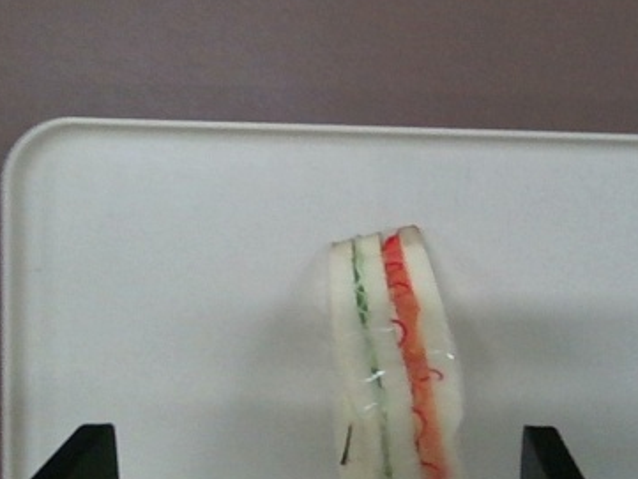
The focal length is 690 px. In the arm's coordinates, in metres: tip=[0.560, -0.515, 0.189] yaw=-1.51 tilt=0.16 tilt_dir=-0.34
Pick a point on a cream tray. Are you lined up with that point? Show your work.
Cream tray: pixel (159, 280)
Spot straight below the gripper: (327, 314)
Error right in the image ≈ -0.085 m
Error up in the image ≈ 0.018 m
Image right, in the arm's axes = (cos(yaw), sin(yaw)) = (cos(-1.51), sin(-1.51)) = (0.061, -0.998)
Image up, in the arm's axes = (-sin(yaw), cos(yaw)) = (0.998, 0.061)
Move = error right × image right + error up × image up = -0.085 × (0.061, -0.998) + 0.018 × (0.998, 0.061) = (0.013, 0.086) m
Goal = tip + move = (0.560, -0.515) + (0.013, 0.086) = (0.573, -0.429) m
Length of the move = √(0.013² + 0.086²) = 0.087 m
Lined up (within 0.02 m)? 0.087 ≥ 0.02, so no
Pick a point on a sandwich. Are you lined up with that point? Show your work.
Sandwich: pixel (396, 386)
Spot straight below the gripper: (327, 314)
Error right in the image ≈ 0.030 m
Error up in the image ≈ -0.026 m
Image right, in the arm's axes = (cos(yaw), sin(yaw)) = (cos(-1.51), sin(-1.51)) = (0.061, -0.998)
Image up, in the arm's axes = (-sin(yaw), cos(yaw)) = (0.998, 0.061)
Move = error right × image right + error up × image up = 0.030 × (0.061, -0.998) + (-0.026) × (0.998, 0.061) = (-0.024, -0.032) m
Goal = tip + move = (0.560, -0.515) + (-0.024, -0.032) = (0.536, -0.547) m
Length of the move = √((-0.024)² + (-0.032)²) = 0.040 m
Lined up (within 0.02 m)? 0.040 ≥ 0.02, so no
